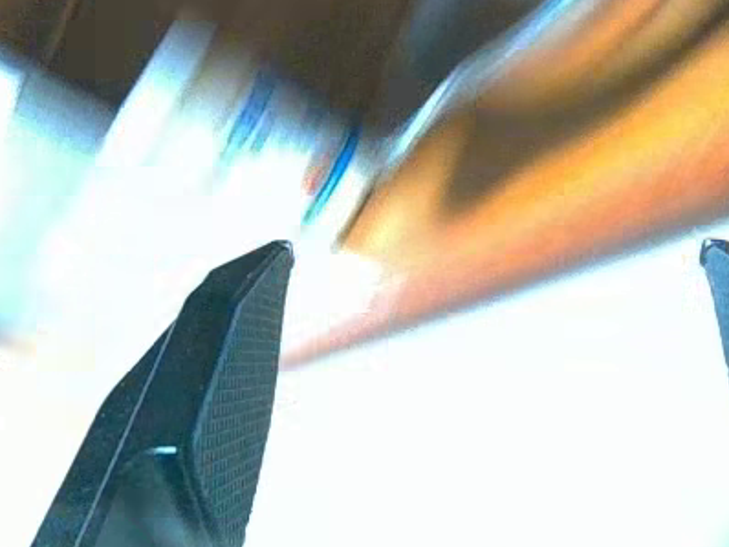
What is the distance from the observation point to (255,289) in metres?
0.094

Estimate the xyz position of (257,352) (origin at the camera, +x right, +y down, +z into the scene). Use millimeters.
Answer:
(-13, 10, 95)

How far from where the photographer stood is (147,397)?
7.8 cm

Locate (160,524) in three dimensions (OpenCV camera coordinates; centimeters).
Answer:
(-2.0, 2.5, 7.5)

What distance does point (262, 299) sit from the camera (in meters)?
0.097

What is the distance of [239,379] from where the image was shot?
0.086m

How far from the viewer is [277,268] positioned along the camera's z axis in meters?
0.104

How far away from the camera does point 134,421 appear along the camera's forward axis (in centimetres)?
7.5

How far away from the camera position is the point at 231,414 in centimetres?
8.4

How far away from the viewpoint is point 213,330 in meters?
0.084

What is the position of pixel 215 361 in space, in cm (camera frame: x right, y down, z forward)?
(-1.6, 0.9, 8.0)

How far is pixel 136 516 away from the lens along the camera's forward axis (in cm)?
7.2
